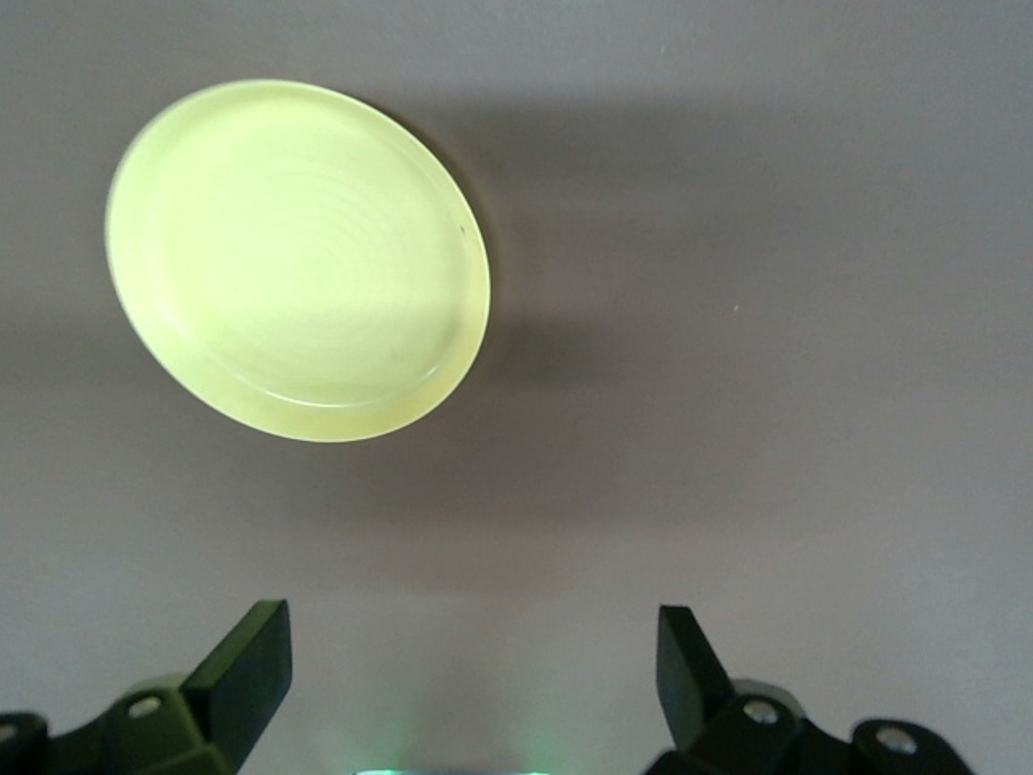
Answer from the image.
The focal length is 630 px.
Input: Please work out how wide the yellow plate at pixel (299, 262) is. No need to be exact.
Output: ~19cm
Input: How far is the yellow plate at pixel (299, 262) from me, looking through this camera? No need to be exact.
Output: ~32cm
